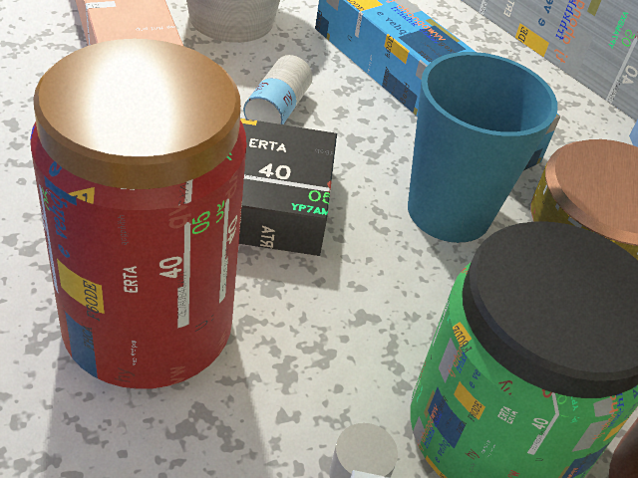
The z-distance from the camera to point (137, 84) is 29.9 centimeters.
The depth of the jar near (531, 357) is 28.3 centimeters.
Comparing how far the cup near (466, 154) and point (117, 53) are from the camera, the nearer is point (117, 53).
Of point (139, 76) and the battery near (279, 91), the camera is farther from the battery near (279, 91).
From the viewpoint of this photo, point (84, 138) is 27.5 centimeters away.
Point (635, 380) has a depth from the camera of 28.9 centimeters.
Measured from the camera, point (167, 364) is 35.3 centimeters away.
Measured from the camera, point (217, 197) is 29.9 centimeters away.
